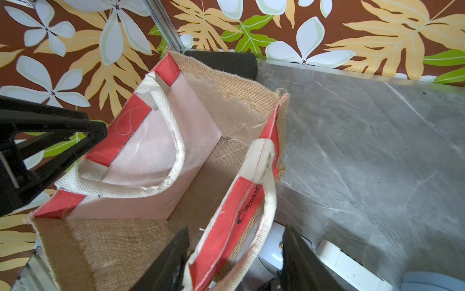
(1) the bag at 100,253 less than 400 mm from the end effector fingertips
Solution: yes
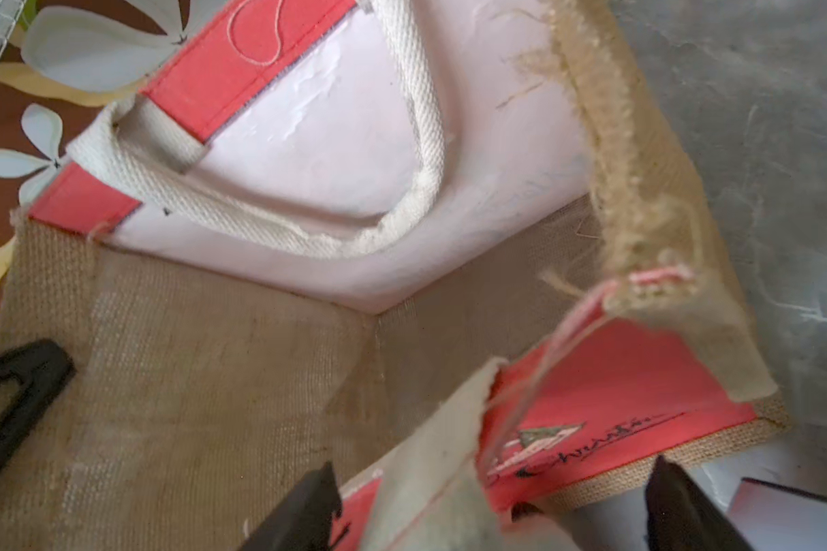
(2) the bag at 236,383 less than 120 mm from the end effector fingertips
Solution: no
